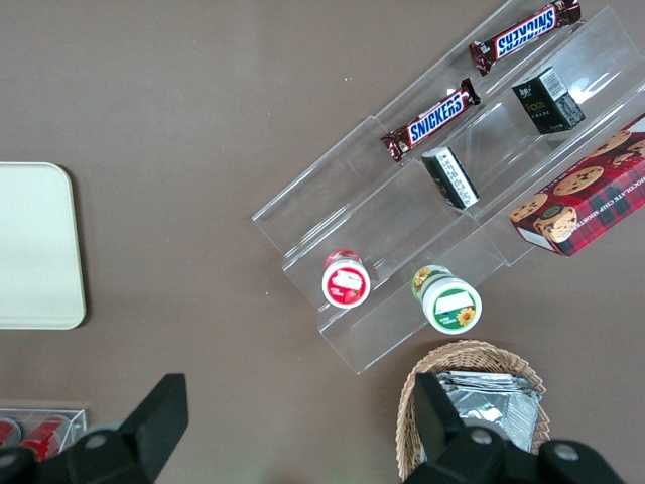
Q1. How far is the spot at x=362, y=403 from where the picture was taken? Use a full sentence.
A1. Looking through the camera, the spot at x=362, y=403 is about 65.7 cm away.

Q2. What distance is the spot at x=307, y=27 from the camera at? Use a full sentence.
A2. Seen from the camera, the spot at x=307, y=27 lies at a depth of 54.6 cm.

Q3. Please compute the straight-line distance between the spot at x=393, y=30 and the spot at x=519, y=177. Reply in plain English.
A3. Straight-line distance, the spot at x=393, y=30 to the spot at x=519, y=177: 26.7 cm.

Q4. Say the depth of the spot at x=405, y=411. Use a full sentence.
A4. The depth of the spot at x=405, y=411 is 59.7 cm.

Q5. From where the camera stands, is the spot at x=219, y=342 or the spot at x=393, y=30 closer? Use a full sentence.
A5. Of the two, the spot at x=219, y=342 and the spot at x=393, y=30, the one nearest the camera is the spot at x=393, y=30.

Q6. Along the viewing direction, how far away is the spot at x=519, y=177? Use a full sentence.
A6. Judging by eye, the spot at x=519, y=177 is 55.9 cm from the camera.

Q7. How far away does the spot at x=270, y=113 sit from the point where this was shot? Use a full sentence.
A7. The estimated depth of the spot at x=270, y=113 from the camera is 56.8 cm.

